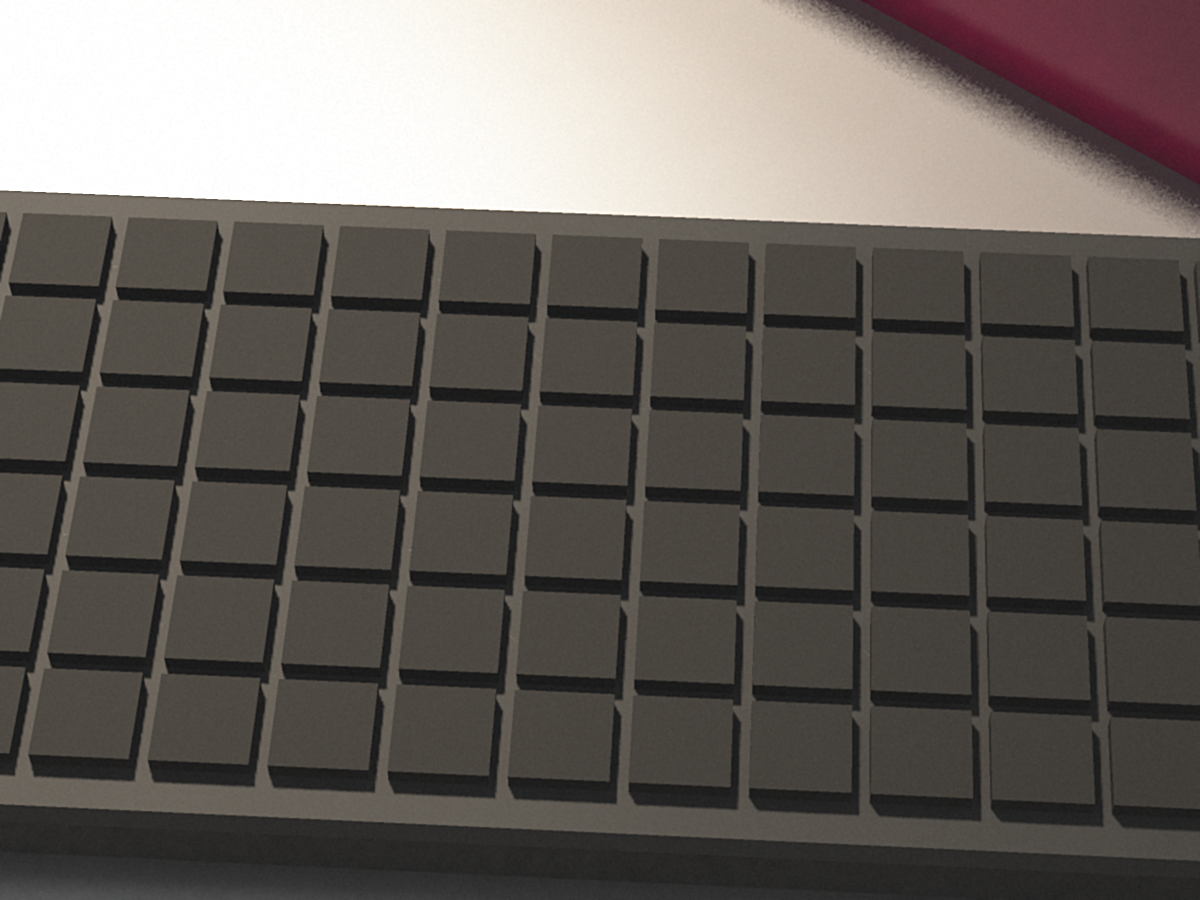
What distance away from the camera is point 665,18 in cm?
61.0

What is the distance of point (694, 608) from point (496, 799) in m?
0.047

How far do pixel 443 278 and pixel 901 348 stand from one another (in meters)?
0.081

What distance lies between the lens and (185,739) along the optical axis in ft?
1.624

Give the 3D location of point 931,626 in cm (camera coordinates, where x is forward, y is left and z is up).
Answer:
(50.7, -5.4, -2.9)

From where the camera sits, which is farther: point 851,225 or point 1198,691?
point 851,225

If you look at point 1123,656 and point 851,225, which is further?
point 851,225

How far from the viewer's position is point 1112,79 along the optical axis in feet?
1.906

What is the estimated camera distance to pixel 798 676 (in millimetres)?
502

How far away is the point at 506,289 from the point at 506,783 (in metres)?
0.098

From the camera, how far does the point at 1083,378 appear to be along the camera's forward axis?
1.774 ft

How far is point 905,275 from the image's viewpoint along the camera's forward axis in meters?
0.550

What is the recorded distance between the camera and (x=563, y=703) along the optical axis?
49.9cm

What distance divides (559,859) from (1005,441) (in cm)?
10.7

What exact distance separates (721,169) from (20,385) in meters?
0.139

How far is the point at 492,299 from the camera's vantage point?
547 mm

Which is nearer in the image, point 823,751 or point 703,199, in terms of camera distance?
point 823,751

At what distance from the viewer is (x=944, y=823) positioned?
48.9 cm

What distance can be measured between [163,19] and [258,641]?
158 millimetres

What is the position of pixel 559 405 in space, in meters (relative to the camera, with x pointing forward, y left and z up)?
(0.537, 0.007, 0.008)

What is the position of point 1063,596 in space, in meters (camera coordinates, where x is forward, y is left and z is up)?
(0.511, -0.076, -0.024)
